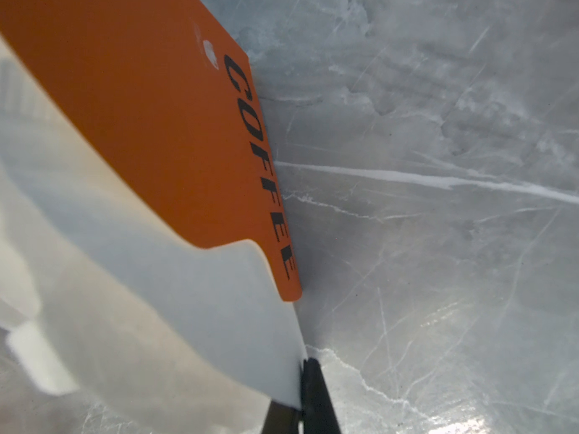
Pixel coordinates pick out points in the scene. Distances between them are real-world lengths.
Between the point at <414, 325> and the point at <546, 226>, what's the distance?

7.6 centimeters

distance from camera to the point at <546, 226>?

12.6 centimeters

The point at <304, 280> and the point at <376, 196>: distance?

5.6 centimeters

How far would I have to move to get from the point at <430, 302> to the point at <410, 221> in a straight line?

3.9 centimeters

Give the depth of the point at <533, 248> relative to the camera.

12.7 centimeters

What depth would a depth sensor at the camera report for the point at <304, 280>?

15.2 centimeters

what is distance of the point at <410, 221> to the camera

14.0 centimeters

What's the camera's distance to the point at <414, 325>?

13.9 centimeters

